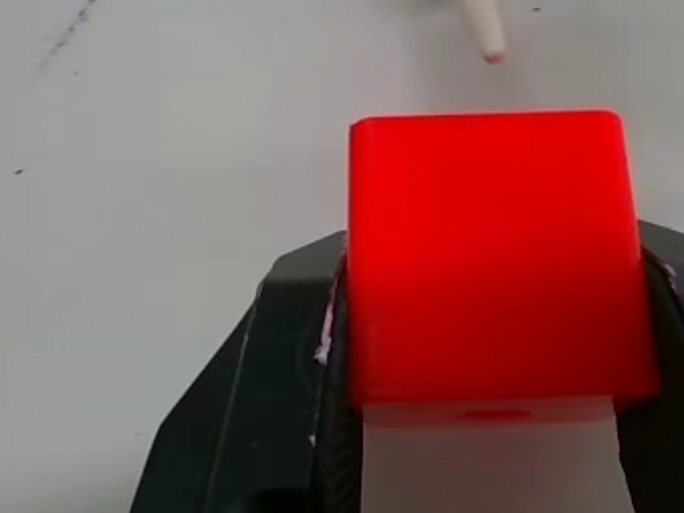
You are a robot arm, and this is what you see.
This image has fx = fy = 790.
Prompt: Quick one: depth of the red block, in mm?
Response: It's about 76 mm away.

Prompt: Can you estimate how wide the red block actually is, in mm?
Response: That'd be about 28 mm.

